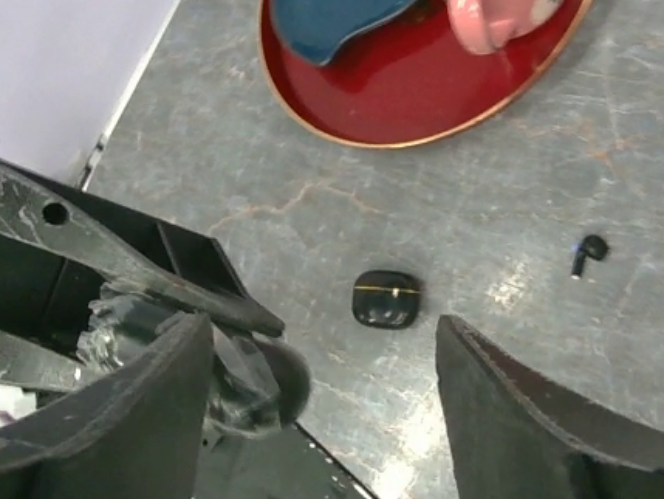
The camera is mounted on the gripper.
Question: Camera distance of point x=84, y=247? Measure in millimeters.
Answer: 188 millimeters

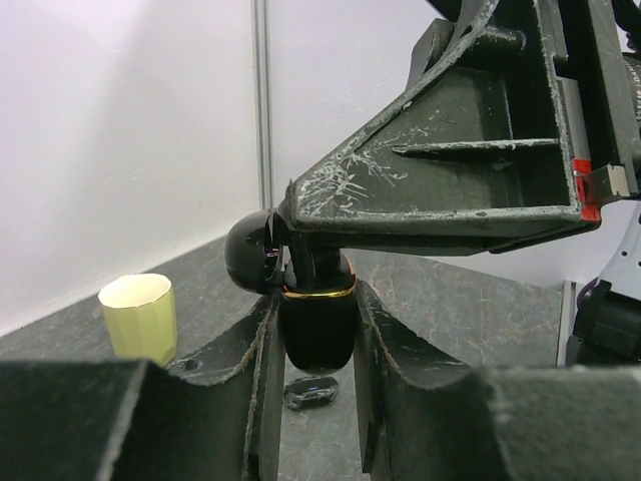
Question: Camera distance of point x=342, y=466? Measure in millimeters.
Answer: 396 millimeters

